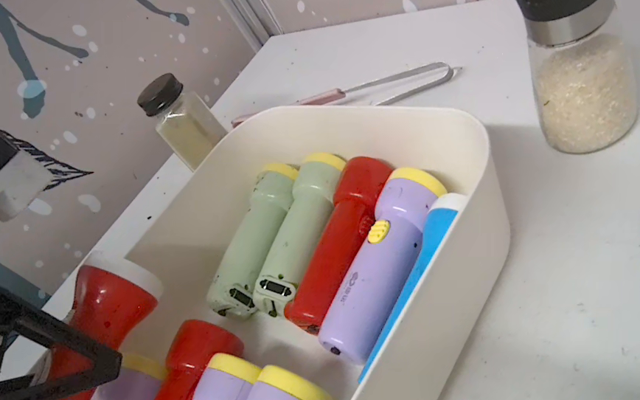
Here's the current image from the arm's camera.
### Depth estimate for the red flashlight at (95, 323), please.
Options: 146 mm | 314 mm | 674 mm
314 mm

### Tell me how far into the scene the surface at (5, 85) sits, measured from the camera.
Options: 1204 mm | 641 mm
641 mm

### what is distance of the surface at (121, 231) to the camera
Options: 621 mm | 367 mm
621 mm

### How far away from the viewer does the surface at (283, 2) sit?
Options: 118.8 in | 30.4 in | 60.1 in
30.4 in

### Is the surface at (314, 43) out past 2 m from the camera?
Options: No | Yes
No

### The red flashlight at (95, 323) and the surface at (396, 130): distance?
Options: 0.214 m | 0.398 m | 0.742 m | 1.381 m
0.214 m

